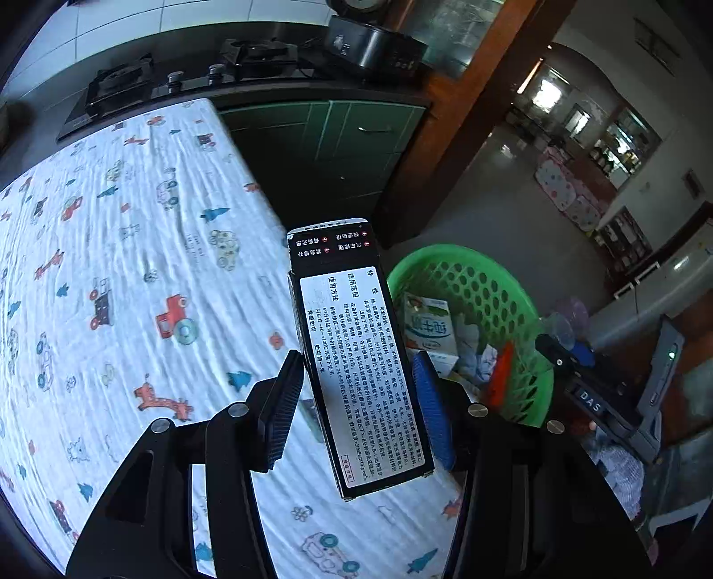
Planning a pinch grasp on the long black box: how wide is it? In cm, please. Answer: 4.3 cm.
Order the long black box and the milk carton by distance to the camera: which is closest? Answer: The long black box.
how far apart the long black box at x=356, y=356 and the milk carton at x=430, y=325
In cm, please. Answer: 22.5 cm.
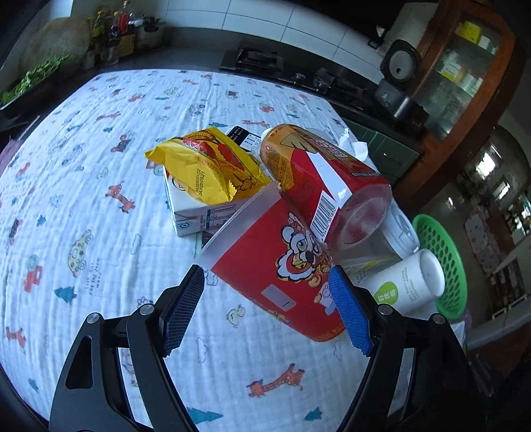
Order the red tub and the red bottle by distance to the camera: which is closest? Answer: The red tub.
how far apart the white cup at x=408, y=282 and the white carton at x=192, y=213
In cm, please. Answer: 20.2 cm.
